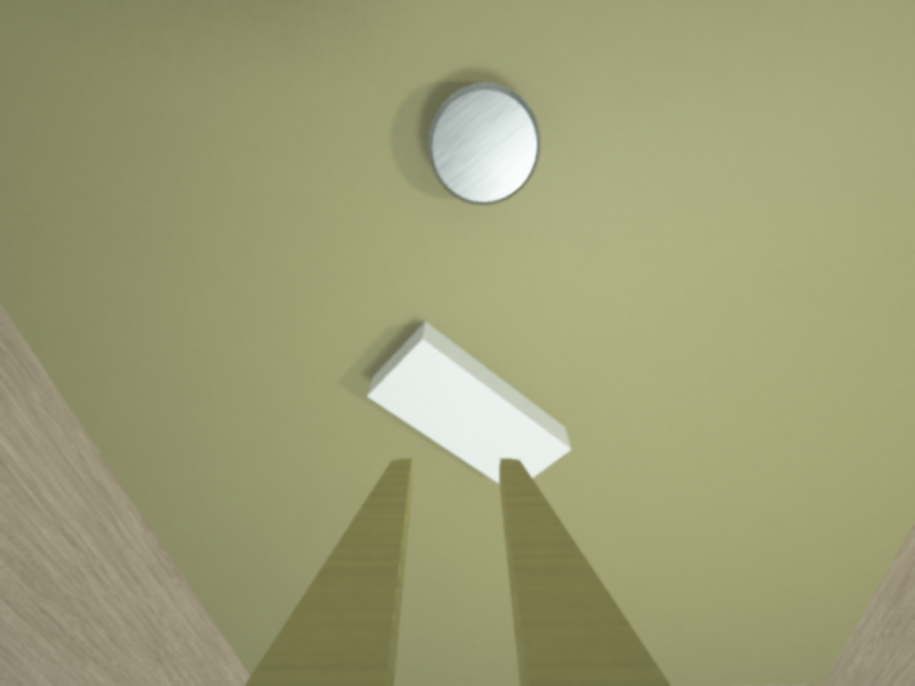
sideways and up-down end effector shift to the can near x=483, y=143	right 22 millimeters, up 26 millimeters
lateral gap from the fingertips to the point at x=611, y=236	right 139 millimeters
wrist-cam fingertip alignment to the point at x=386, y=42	left 50 millimeters, up 90 millimeters
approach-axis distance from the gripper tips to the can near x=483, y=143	297 millimeters
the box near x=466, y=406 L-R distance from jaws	right 12 millimeters
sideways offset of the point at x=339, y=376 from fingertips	left 124 millimeters
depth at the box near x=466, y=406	463 millimeters
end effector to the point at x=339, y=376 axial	335 millimeters
